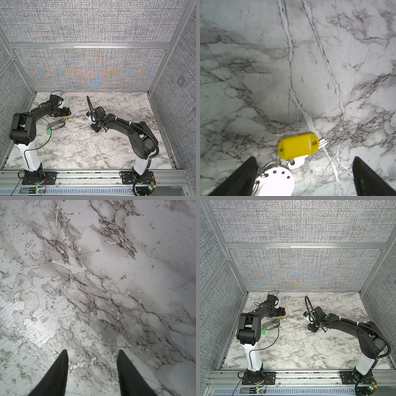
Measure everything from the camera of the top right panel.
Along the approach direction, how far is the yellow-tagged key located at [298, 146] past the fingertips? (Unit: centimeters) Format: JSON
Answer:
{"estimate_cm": 3}
